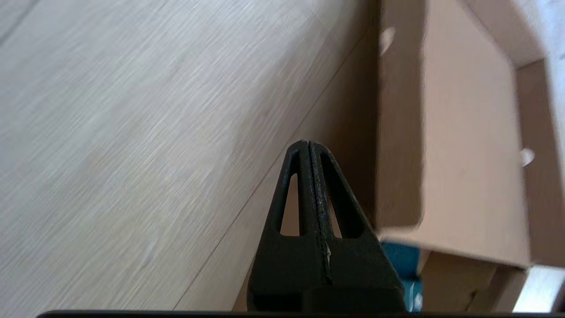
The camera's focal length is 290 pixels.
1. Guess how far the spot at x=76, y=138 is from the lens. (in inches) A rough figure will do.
8
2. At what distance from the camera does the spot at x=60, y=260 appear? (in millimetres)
209
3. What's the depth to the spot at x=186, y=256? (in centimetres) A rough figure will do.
25
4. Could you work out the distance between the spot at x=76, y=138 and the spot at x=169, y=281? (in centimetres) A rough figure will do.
14
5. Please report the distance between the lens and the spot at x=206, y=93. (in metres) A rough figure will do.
0.24
